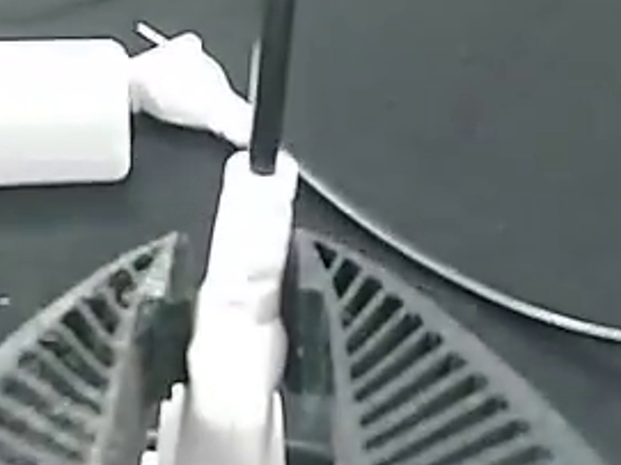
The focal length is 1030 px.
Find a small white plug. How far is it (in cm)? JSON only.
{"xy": [182, 85], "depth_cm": 23.6}
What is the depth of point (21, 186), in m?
0.22
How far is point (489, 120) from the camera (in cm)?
25.3
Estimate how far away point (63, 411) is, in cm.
9.8
